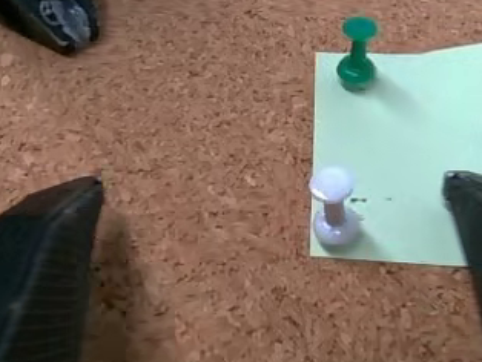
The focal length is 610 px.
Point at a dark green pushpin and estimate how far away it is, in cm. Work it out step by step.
Pixel: (355, 71)
Edge pixels: (356, 90), (358, 16)
Span in the image = √((358 − 356)² + (90 − 16)²) = 74 px
True span ≈ 1.5 cm
Depth = focal length × true span ÷ span in the image = 610 × 1.5 ÷ 74 = 12.4 cm
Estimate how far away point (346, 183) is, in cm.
9.3
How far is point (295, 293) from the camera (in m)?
0.099
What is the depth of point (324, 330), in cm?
9.5
